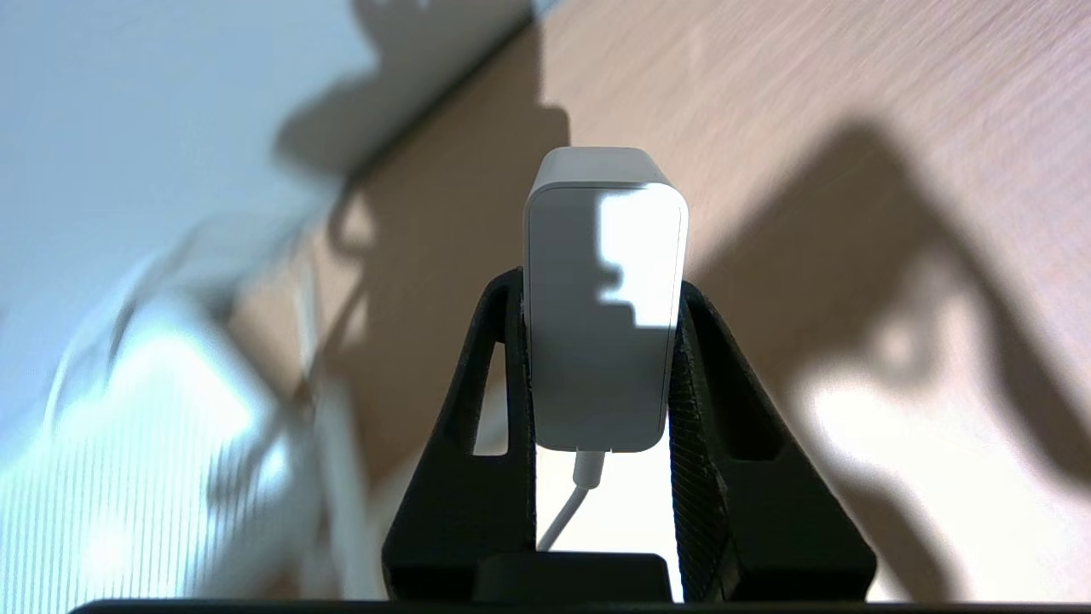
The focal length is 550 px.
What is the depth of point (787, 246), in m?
0.277
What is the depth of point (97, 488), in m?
0.280
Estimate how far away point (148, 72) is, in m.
0.161
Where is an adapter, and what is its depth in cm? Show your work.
Position in the image: (605, 298)
Edges: (523, 298), (679, 301)
Size in pixels = sqrt((679 - 523)**2 + (301 - 298)**2) = 156 px
Real size ~ 2.9 cm
Distance from the camera = focal length * real size / size in pixels = 550 * 2.9 / 156 = 10.2 cm
